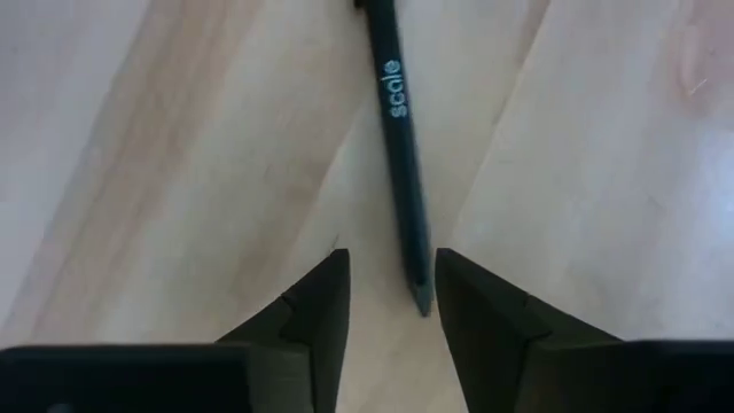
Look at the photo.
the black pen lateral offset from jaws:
Right 5 mm
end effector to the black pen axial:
10 mm
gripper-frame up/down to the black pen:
Up 6 mm
